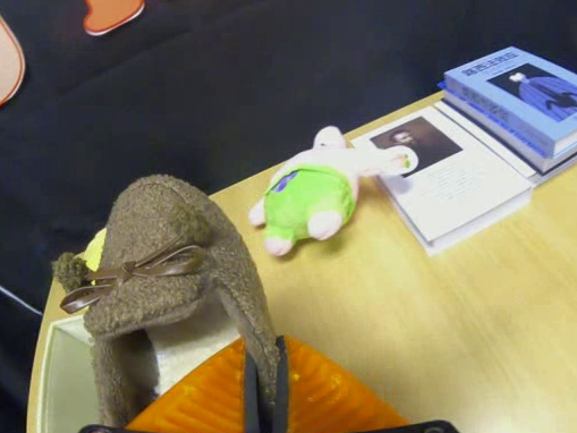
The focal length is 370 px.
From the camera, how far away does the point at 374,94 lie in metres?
0.741

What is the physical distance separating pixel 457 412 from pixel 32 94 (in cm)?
88.9

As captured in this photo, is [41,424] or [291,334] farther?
[291,334]

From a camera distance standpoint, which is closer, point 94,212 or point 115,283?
point 115,283

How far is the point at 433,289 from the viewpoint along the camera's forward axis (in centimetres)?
41.3

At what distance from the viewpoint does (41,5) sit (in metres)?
0.452

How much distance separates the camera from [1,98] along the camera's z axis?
0.559 m

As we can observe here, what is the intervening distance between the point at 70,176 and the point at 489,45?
1.035 m

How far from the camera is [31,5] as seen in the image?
0.445 metres

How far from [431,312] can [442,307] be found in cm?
1.4

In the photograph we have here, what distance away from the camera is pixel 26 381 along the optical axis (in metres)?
0.778

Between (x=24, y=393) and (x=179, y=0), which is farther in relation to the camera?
(x=24, y=393)

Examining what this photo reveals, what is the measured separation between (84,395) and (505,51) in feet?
2.822

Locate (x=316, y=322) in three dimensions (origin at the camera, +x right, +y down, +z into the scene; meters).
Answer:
(0.036, 0.150, 0.441)

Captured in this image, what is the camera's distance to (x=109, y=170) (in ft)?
2.428

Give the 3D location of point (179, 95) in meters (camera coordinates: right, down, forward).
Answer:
(-0.209, -0.264, 0.658)

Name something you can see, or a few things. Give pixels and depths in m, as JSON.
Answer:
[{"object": "brown fuzzy shoe", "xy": [168, 248], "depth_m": 0.152}, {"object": "white book", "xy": [457, 180], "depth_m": 0.470}, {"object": "storage box", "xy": [62, 397], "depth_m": 0.297}, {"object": "wooden table", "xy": [551, 305], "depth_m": 0.327}]

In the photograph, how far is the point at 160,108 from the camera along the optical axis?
666mm
